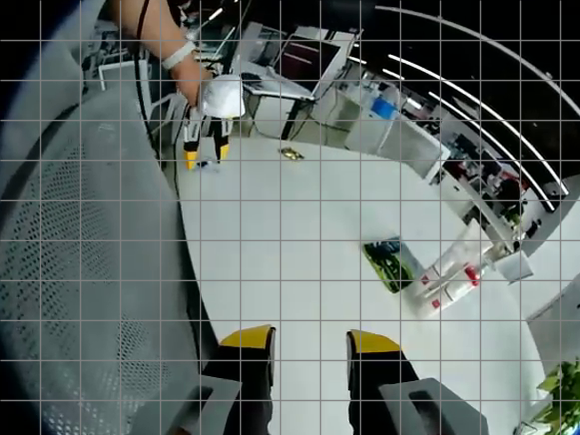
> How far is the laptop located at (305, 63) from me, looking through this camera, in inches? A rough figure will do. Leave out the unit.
26
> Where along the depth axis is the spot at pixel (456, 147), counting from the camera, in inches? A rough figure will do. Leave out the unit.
152
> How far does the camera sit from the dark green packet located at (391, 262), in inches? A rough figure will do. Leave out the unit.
15
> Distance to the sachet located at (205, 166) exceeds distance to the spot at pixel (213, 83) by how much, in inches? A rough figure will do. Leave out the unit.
6
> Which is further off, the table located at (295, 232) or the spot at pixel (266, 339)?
table located at (295, 232)
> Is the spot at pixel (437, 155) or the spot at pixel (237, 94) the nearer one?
spot at pixel (237, 94)
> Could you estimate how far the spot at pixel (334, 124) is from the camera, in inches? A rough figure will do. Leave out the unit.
142
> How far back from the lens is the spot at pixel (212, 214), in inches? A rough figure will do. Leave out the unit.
13
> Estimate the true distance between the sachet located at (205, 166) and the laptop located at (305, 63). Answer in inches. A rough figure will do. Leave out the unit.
24
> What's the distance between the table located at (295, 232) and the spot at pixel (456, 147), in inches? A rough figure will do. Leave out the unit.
224
